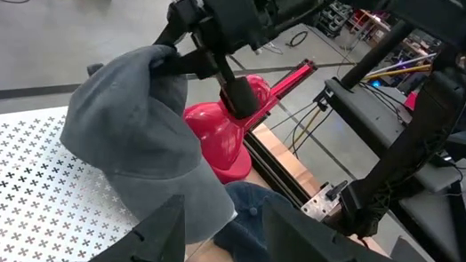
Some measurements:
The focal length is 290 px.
Would someone who claims the grey hat near 126,133 lies right of the image centre be mistaken? Answer in JSON. Answer: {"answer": "yes"}
Hand placement for shoving the grey hat near 126,133 toward the gripper: left or right side of it, from the camera's view? Answer in JSON. Answer: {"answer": "left"}
